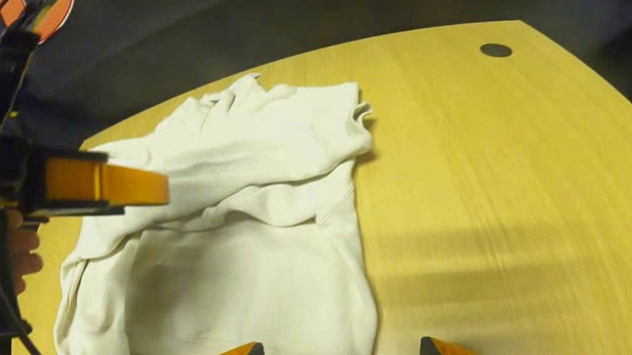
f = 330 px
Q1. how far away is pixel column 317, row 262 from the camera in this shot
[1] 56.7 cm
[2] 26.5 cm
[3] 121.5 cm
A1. 2

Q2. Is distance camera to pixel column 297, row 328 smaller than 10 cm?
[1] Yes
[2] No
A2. 2

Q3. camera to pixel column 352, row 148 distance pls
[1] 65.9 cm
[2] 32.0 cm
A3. 2

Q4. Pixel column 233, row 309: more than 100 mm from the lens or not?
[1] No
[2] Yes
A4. 2

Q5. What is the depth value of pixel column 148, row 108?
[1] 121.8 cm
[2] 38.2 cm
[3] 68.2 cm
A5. 3

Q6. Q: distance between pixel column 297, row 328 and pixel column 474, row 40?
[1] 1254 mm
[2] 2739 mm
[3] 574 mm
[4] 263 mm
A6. 3

